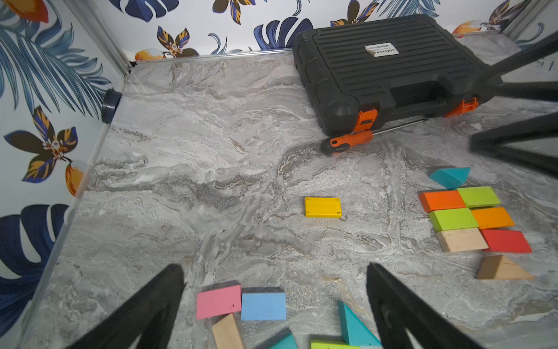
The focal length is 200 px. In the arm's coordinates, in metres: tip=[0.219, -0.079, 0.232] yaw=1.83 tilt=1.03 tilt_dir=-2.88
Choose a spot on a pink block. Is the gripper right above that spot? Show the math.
Pink block: pixel (221, 301)
Going straight down, the gripper lands at: (275, 289)
Offset right in the image ≈ -0.075 m
Offset up in the image ≈ -0.012 m
Image right, in the arm's axes = (cos(yaw), sin(yaw)) = (cos(1.83), sin(1.83)) = (-0.256, 0.967)
Image up, in the arm's axes = (-sin(yaw), cos(yaw)) = (-0.967, -0.256)
Move = offset right × image right + offset up × image up = -0.075 × (-0.256, 0.967) + (-0.012) × (-0.967, -0.256) = (0.031, -0.069) m
New position = tip + move = (0.219, -0.079) + (0.031, -0.069) = (0.250, -0.148) m
Length of the move = √(0.031² + (-0.069)²) = 0.076 m
Lined up (within 0.02 m)? 0.076 ≥ 0.02, so no
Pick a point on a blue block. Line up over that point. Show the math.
Blue block: pixel (262, 306)
Going straight down, the gripper lands at: (275, 289)
Offset right in the image ≈ -0.017 m
Offset up in the image ≈ -0.018 m
Image right, in the arm's axes = (cos(yaw), sin(yaw)) = (cos(1.83), sin(1.83)) = (-0.256, 0.967)
Image up, in the arm's axes = (-sin(yaw), cos(yaw)) = (-0.967, -0.256)
Move = offset right × image right + offset up × image up = -0.017 × (-0.256, 0.967) + (-0.018) × (-0.967, -0.256) = (0.022, -0.012) m
New position = tip + move = (0.219, -0.079) + (0.022, -0.012) = (0.241, -0.091) m
Length of the move = √(0.022² + (-0.012)²) = 0.025 m
Lined up before the move (within 0.02 m)? 0.025 ≥ 0.02, so no
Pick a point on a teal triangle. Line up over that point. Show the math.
Teal triangle: pixel (450, 177)
Going straight down, the gripper lands at: (275, 289)
Offset right in the image ≈ 0.304 m
Offset up in the image ≈ 0.153 m
Image right, in the arm's axes = (cos(yaw), sin(yaw)) = (cos(1.83), sin(1.83)) = (-0.256, 0.967)
Image up, in the arm's axes = (-sin(yaw), cos(yaw)) = (-0.967, -0.256)
Move = offset right × image right + offset up × image up = 0.304 × (-0.256, 0.967) + 0.153 × (-0.967, -0.256) = (-0.226, 0.255) m
New position = tip + move = (0.219, -0.079) + (-0.226, 0.255) = (-0.007, 0.176) m
Length of the move = √((-0.226)² + 0.255²) = 0.341 m
Lined up before the move (within 0.02 m)? 0.341 ≥ 0.02, so no
